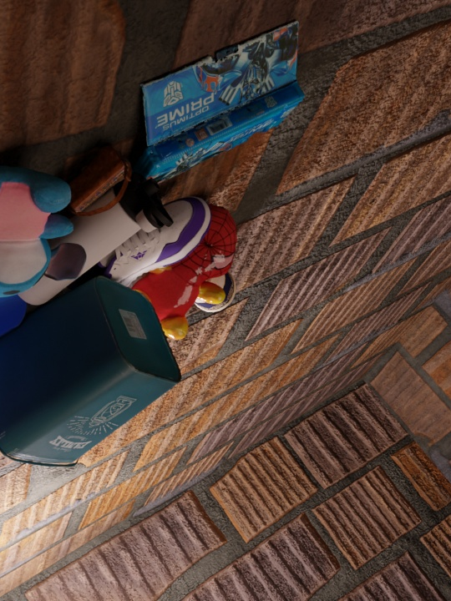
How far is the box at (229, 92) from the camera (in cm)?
97.8
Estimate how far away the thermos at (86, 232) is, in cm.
97.5
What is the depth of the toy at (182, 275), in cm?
119.4
